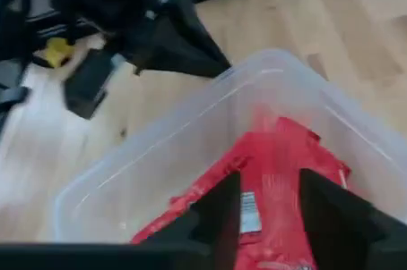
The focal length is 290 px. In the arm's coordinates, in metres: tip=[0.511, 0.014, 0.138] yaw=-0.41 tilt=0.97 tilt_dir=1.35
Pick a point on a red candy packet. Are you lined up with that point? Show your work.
Red candy packet: pixel (269, 175)
Where the gripper would land if it went straight down: (305, 253)
Error right in the picture: about -0.023 m
Error up in the picture: about 0.063 m
Picture right, in the arm's axes = (cos(yaw), sin(yaw)) = (cos(-0.41), sin(-0.41)) = (0.917, -0.399)
Picture up, in the arm's axes = (-sin(yaw), cos(yaw)) = (0.399, 0.917)
Move = error right * picture right + error up * picture up = -0.023 * (0.917, -0.399) + 0.063 * (0.399, 0.917) = (0.004, 0.067) m
Target = tip + move = (0.511, 0.014) + (0.004, 0.067) = (0.515, 0.081) m
Length of the move = sqrt(0.004^2 + 0.067^2) = 0.067 m
Lined up (within 0.02 m)? 0.067 >= 0.02, so no
